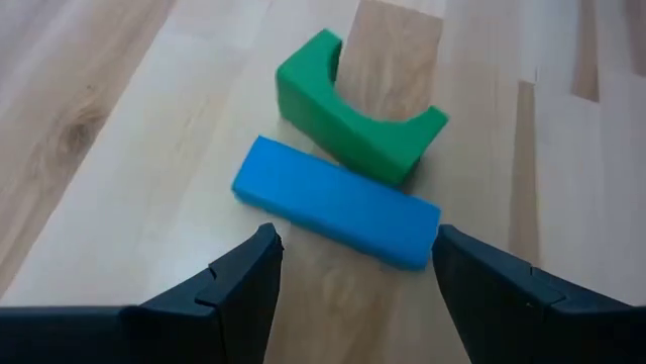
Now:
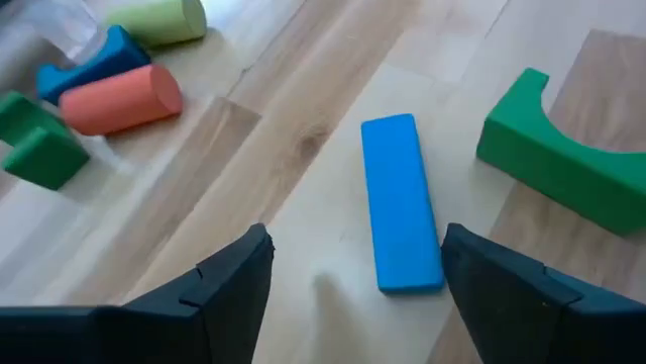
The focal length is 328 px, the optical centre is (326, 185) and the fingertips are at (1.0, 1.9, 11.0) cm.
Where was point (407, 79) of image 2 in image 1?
[195, 44]
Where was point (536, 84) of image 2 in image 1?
[329, 47]
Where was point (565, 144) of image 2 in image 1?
[345, 112]
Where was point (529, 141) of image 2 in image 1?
[318, 101]
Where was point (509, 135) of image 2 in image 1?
[301, 96]
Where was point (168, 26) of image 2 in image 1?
out of view
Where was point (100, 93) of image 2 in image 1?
out of view
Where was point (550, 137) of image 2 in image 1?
[333, 104]
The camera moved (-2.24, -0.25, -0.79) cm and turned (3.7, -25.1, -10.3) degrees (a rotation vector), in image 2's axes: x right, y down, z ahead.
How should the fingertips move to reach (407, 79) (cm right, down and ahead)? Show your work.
In image 1: (195, 44)
Lens distortion: small
Without the rotation = (195, 44) rotated by (-3.7, 25.1, 10.3) degrees = (369, 69)
Disparity in x = 369 - 407 = -38 px
Pixels from centre = 369 - 326 = 43 px
Depth = (focal length × move right - pixels from centre × move ahead) / disparity = (328 × (-2.24) - 43 × (-0.79)) / (-38) = (-734.72 - (-33.97)) / (-38) = -700.75 / (-38) = 18.4 cm
Right of the camera = (x - centre x) × depth / focal length = (407 - 326) × 18.4 / 328 = 4.5 cm
Down from the camera = (y - centre y) × depth / focal length = (79 - 185) × 18.4 / 328 = -5.9 cm
Offset = (right, down, depth) - fingertips = (4.5, -5.9, 18.4) - (1.0, 1.9, 11.0) = (3.5, -7.8, 7.4) cm
Between the fingers? no
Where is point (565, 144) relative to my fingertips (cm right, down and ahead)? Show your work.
In image 1: (345, 112)
Lens distortion: small
Without the rotation = (345, 112) rotated by (-3.7, 25.1, 10.3) degrees = (515, 145)
Disparity in x = 515 - 565 = -50 px
Pixels from centre = 515 - 326 = 189 px
Depth = (focal length × move right - pixels from centre × move ahead) / disparity = (328 × (-2.24) - 189 × (-0.79)) / (-50) = (-734.72 - (-149.31)) / (-50) = -585.41 / (-50) = 11.7 cm
Right of the camera ≈ 8.7 cm
Down from the camera ≈ -1.5 cm
Offset = (right, down, depth) - fingertips = (8.7, -1.5, 11.7) - (1.0, 1.9, 11.0) = (7.7, -3.4, 0.7) cm
Between the fingers? no
